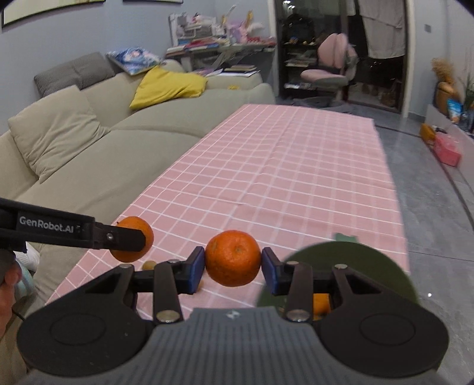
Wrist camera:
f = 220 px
If you measured from the camera, how much farther would the spot at (x=363, y=83) be than the spot at (x=314, y=130)? 216.8 centimeters
How far away does the spot at (x=310, y=90) sit from the point where this was shot? 231.1 centimeters
Say the depth of the beige sofa at pixel (x=89, y=148). 77.9 centimeters
Distance from camera to the spot at (x=213, y=14): does it exceed 90 centimeters? yes
Estimate depth: the spot at (x=211, y=85). 142.8 centimeters
ok so the spot at (x=403, y=295) and the spot at (x=147, y=137), which one is further away from the camera in this shot the spot at (x=147, y=137)
Distance from the beige sofa at pixel (x=89, y=148) to the spot at (x=314, y=130)? 89.4 centimeters
